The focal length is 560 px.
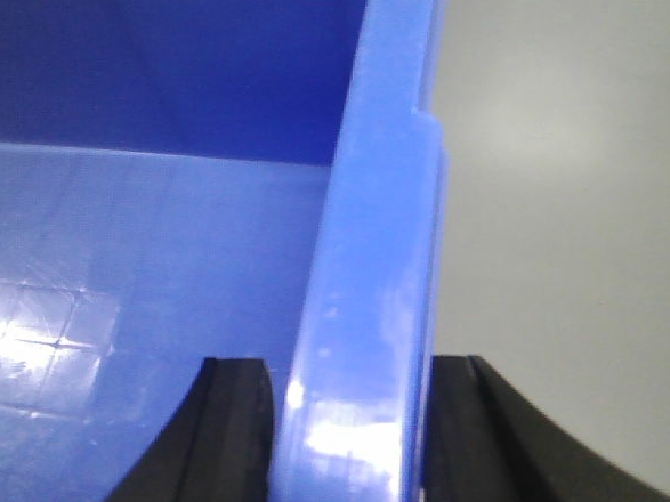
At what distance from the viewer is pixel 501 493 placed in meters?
0.079

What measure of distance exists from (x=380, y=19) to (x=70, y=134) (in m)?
0.226

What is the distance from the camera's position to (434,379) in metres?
0.104

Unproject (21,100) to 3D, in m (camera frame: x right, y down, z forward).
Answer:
(-0.156, -0.075, 0.282)

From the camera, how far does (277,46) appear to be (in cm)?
22.2

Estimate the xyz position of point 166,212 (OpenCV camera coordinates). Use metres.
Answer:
(-0.087, -0.020, 0.291)

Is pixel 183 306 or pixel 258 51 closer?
pixel 258 51

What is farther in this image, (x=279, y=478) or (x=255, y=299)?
(x=255, y=299)

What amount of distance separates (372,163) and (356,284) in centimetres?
2.8

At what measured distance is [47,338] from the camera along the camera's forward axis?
268 millimetres

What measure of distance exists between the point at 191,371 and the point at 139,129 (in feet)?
0.416

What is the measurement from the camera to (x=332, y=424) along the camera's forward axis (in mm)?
90

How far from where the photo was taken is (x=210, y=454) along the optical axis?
0.084 m

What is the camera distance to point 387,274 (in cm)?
10.3

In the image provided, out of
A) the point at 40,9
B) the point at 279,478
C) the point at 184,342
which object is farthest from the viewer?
the point at 184,342

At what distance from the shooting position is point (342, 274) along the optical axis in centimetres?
10.4

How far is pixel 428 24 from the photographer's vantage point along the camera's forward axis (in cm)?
13.6

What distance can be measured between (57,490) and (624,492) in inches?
9.29

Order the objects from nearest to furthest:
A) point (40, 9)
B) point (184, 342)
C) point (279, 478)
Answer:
1. point (279, 478)
2. point (40, 9)
3. point (184, 342)

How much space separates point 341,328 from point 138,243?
212mm

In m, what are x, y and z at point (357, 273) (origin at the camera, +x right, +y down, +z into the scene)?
(0.004, 0.004, 0.104)

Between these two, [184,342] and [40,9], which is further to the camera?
[184,342]

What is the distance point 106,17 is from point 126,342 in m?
0.141
